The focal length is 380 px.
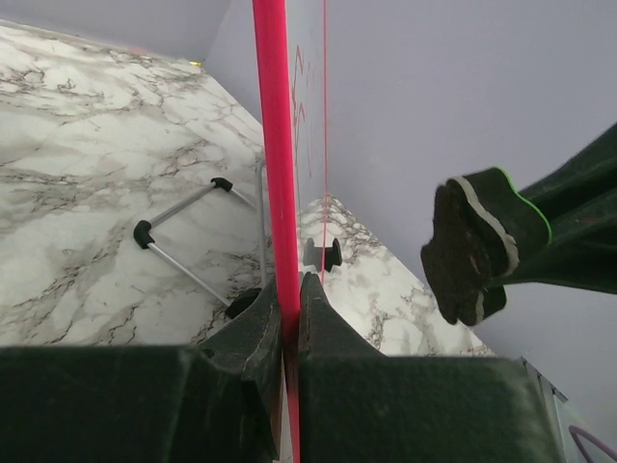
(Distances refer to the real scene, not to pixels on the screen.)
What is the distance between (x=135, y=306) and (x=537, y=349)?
1.897ft

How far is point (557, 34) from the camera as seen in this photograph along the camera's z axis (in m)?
0.465

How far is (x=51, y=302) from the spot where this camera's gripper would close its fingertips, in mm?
169

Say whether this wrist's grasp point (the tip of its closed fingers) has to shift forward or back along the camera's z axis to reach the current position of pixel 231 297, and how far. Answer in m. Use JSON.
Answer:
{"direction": "forward", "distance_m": 0.169}

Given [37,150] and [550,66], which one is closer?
[37,150]

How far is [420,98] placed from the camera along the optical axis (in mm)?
552

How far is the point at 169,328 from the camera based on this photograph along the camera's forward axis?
10.30 inches

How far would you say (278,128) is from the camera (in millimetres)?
79

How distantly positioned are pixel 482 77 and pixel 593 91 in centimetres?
13.1

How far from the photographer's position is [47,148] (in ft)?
1.011

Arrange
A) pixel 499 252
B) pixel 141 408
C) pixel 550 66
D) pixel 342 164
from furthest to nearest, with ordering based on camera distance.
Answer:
1. pixel 342 164
2. pixel 550 66
3. pixel 499 252
4. pixel 141 408

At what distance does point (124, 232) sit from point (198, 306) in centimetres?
8.2

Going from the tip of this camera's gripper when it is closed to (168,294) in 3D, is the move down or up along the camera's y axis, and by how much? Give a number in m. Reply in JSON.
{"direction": "down", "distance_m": 0.025}

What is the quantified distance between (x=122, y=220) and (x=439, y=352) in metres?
0.382

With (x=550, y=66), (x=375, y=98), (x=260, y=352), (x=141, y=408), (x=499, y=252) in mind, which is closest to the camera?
(x=141, y=408)

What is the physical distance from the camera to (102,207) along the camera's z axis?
30.0 centimetres

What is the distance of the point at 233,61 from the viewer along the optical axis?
66.2 cm

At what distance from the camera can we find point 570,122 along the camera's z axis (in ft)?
1.579

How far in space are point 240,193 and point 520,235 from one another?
0.365 meters

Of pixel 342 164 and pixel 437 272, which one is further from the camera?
pixel 342 164

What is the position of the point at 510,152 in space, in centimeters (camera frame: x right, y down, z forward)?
(27.7, -11.6, 52.0)

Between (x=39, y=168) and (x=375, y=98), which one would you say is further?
(x=375, y=98)

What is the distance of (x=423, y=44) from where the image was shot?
0.533 metres

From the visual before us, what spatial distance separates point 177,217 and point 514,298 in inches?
19.54

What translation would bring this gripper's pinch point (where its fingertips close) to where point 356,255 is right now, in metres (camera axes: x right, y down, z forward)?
(0.068, 0.007, 0.365)

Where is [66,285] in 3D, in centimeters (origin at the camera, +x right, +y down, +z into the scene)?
(-15.6, 3.1, 23.8)

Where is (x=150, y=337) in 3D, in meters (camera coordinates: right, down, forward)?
(-0.106, 0.067, 0.248)
